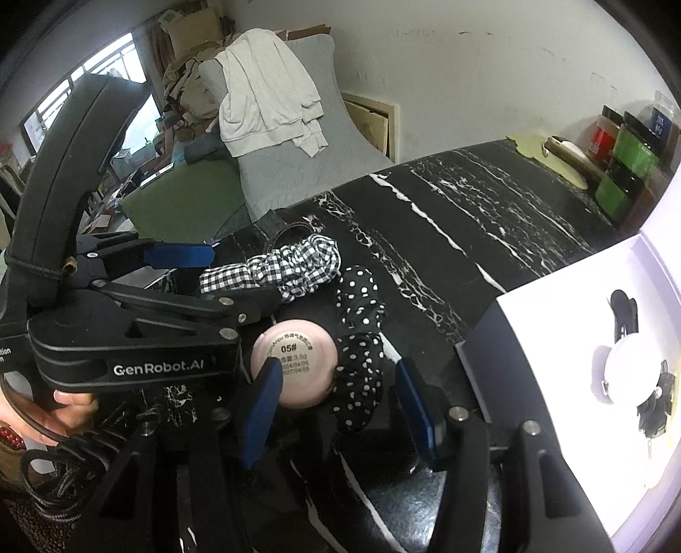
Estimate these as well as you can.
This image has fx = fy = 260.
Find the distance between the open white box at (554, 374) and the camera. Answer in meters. 0.076
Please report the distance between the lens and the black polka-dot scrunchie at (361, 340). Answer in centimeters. 13.6
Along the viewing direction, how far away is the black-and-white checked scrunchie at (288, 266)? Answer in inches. 6.1
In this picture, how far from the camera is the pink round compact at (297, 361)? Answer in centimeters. 13.3
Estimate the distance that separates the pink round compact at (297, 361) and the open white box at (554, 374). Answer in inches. 4.9
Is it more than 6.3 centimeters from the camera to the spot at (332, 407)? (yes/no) yes
